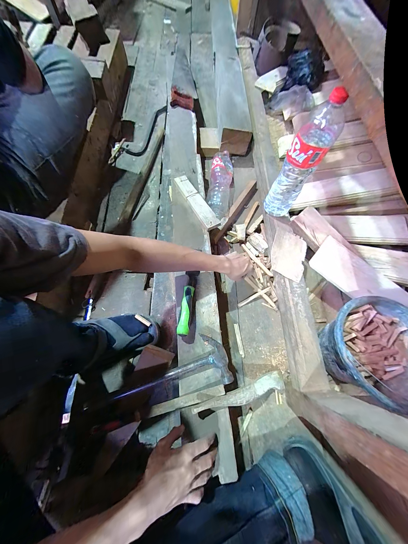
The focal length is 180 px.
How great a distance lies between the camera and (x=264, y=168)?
676 mm

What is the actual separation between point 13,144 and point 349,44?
2.279 ft

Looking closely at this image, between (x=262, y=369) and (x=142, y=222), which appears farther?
(x=142, y=222)

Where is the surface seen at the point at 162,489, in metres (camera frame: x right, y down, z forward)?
(-0.066, 0.341, 0.282)

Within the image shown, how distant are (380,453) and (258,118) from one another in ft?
3.441

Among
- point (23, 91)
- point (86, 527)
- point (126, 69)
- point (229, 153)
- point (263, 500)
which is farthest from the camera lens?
point (126, 69)

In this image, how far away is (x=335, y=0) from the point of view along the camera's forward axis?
323mm

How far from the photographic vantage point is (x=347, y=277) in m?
0.517

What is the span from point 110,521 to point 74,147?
75.8 cm

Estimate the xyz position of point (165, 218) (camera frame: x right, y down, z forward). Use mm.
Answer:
(-148, -206, 691)

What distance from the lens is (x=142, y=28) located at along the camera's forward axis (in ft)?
3.768

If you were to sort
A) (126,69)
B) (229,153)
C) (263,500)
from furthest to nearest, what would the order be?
(126,69), (229,153), (263,500)

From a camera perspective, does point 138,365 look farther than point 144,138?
No

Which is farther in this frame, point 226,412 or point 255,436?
point 255,436

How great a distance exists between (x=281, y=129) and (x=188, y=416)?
1.176 m

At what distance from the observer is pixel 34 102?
0.444 metres

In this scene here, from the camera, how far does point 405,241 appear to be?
1.921ft

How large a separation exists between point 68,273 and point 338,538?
2.307 feet

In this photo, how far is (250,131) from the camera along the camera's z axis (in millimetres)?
692

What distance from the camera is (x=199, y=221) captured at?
22.80 inches

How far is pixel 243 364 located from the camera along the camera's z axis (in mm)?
542

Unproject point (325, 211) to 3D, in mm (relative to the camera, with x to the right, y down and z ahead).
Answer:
(456, -227, 673)

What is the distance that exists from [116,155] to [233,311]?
31.87 inches
